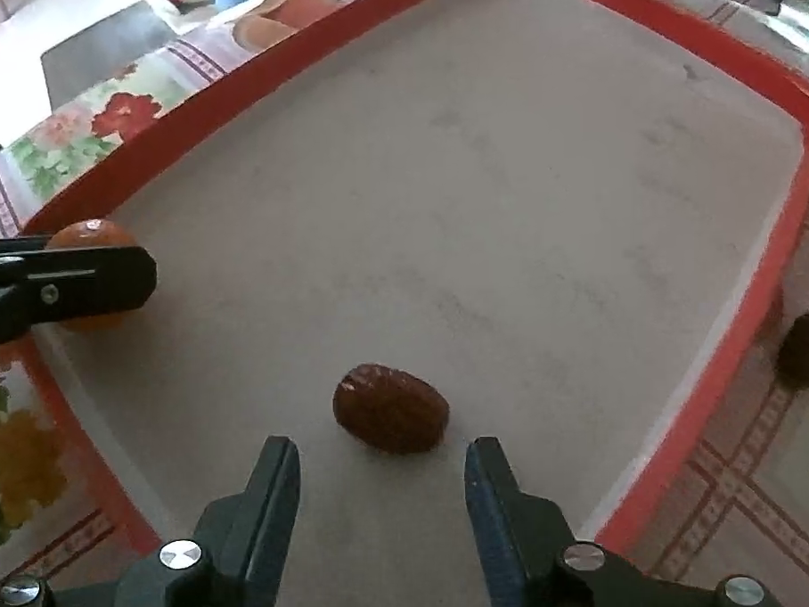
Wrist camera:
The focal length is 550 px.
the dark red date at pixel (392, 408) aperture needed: 29 mm.
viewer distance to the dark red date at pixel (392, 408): 134 mm.
